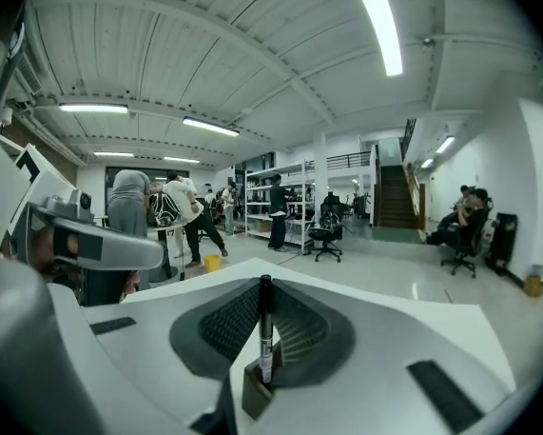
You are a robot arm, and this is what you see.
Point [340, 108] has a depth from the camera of 2271mm.
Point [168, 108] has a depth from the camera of 1944mm.
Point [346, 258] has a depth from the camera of 2442mm.
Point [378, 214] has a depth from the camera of 3765mm.
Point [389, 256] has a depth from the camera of 2276mm.
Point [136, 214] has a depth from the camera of 1030mm.
